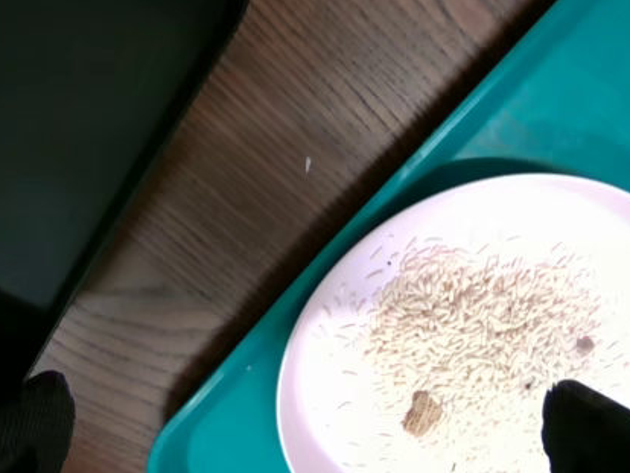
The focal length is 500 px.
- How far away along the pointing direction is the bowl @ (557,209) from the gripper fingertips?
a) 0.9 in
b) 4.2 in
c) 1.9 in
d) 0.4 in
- b) 4.2 in
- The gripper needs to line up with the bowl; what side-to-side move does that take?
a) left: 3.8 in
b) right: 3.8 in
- b) right: 3.8 in
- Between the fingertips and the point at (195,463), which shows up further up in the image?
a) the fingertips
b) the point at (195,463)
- a) the fingertips
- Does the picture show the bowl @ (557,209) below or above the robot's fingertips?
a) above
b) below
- a) above
